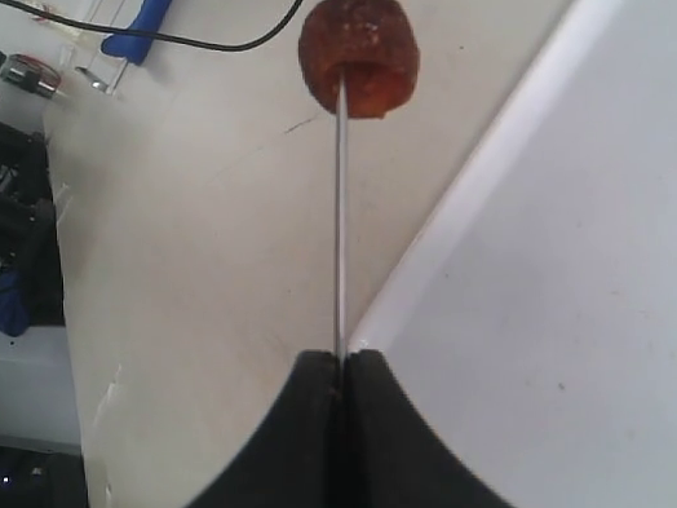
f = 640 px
Taking depth into account, what's the distance between the surface at <551, 384> and the surface at <20, 34> (mm)? Format: JSON Answer: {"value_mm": 2112}
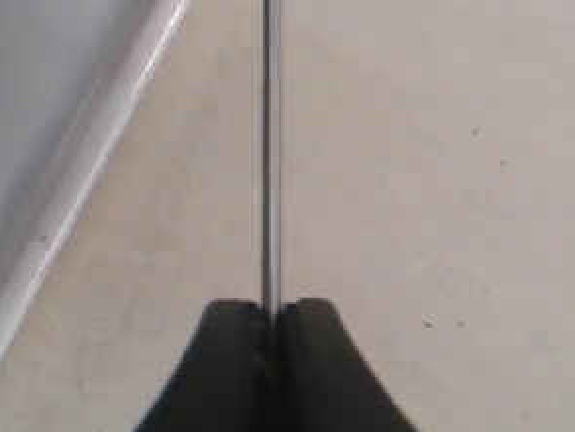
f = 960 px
Taking depth into account, what's the distance between the surface at <38, 279> and the surface at <436, 116> (mm)? Format: JSON Answer: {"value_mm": 94}
